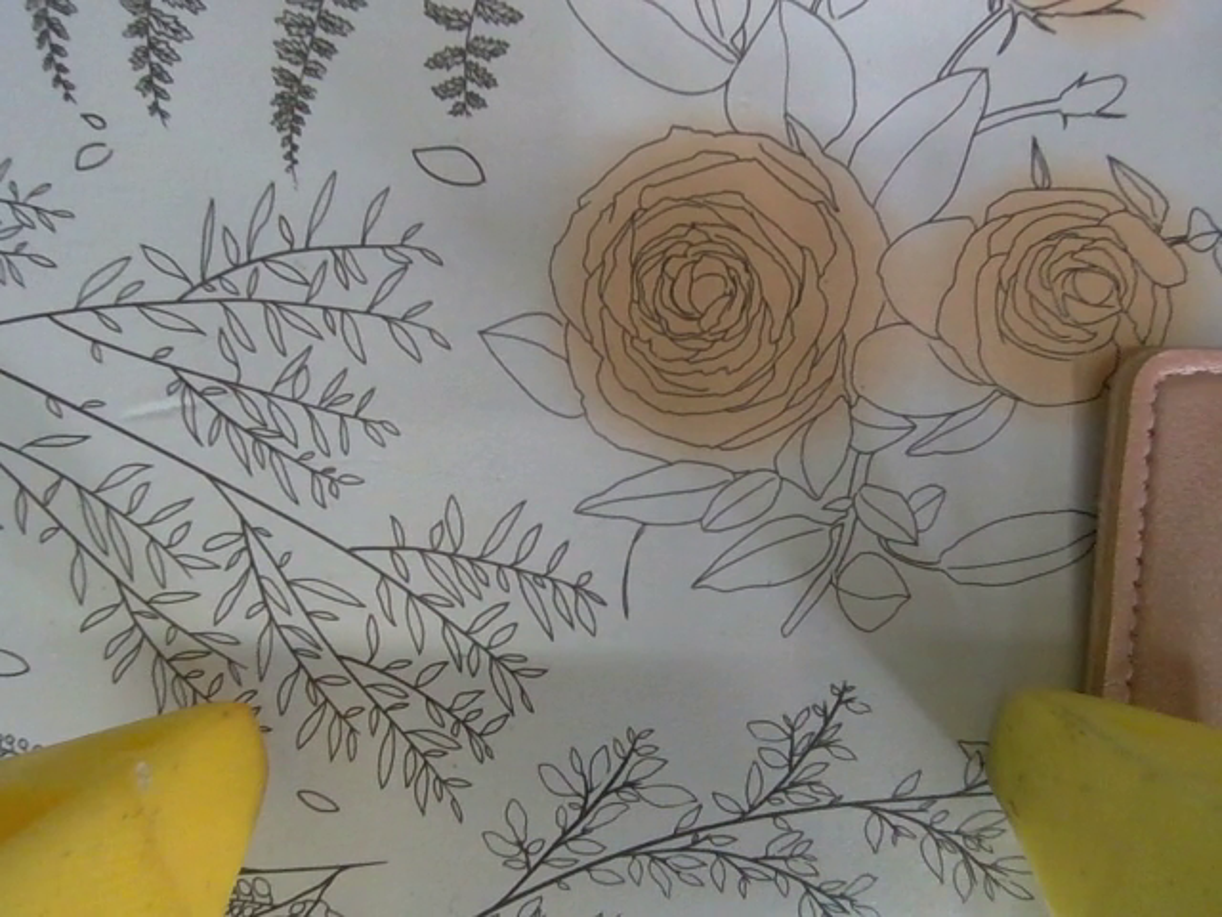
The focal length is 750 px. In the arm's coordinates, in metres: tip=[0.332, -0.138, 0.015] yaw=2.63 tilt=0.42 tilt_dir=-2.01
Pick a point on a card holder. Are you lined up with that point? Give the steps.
Card holder: at (1156, 612)
Going straight down, the gripper lands at: (632, 726)
Gap right in the picture ≈ 0.064 m
Gap up in the picture ≈ 0.014 m
Picture right, in the arm's axes = (cos(yaw), sin(yaw)) = (cos(2.63), sin(2.63)) = (-0.872, 0.490)
Picture up, in the arm's axes = (-sin(yaw), cos(yaw)) = (-0.490, -0.872)
Move = gap right * picture right + gap up * picture up = 0.064 * (-0.872, 0.490) + 0.014 * (-0.490, -0.872) = (-0.063, 0.019) m
Goal = tip + move = (0.332, -0.138) + (-0.063, 0.019) = (0.269, -0.119) m
Length of the move = sqrt((-0.063)^2 + 0.019^2) = 0.066 m
Lined up (within 0.02 m)? 0.066 >= 0.02, so no
